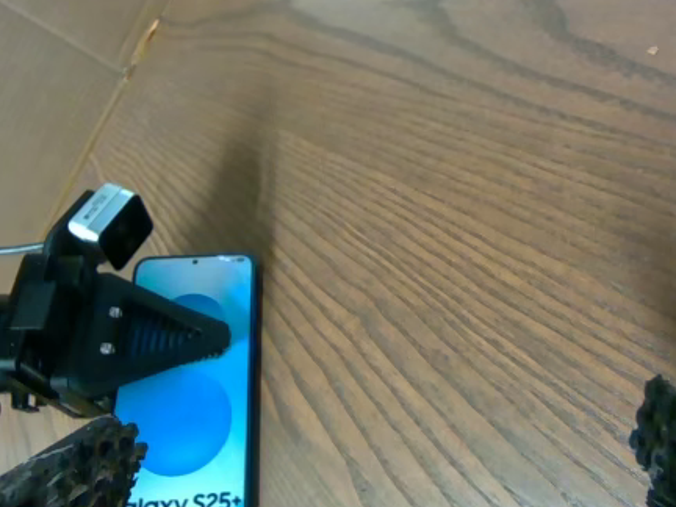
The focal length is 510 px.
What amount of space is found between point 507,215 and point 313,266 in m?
0.118

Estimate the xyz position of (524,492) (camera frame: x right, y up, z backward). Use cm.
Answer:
(6.5, -8.2, -17.0)

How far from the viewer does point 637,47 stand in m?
0.197

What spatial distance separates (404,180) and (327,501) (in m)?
0.160

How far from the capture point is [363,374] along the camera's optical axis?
23.9cm

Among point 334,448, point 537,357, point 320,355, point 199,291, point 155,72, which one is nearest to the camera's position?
point 537,357

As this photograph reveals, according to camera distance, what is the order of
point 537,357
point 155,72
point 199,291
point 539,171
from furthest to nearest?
point 155,72, point 199,291, point 539,171, point 537,357

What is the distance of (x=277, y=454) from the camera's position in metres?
0.260

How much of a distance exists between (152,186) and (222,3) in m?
0.215

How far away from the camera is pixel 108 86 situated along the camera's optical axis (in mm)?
702

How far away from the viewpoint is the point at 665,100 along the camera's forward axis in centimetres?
18.2

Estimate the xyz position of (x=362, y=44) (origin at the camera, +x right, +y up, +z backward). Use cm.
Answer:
(1.7, 13.9, -33.7)

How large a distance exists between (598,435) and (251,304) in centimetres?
20.5

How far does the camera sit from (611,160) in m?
0.189

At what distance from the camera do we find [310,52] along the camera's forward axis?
1.250 ft

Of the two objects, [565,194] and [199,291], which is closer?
[565,194]

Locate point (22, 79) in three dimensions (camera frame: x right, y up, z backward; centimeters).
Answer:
(-39.1, 21.7, -65.0)

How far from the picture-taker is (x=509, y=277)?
203 mm

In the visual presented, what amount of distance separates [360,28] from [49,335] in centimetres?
26.6

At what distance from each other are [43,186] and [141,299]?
52.0cm

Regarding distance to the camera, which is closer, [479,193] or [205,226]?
[479,193]

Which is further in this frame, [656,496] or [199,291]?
[199,291]

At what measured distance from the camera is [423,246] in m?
0.240
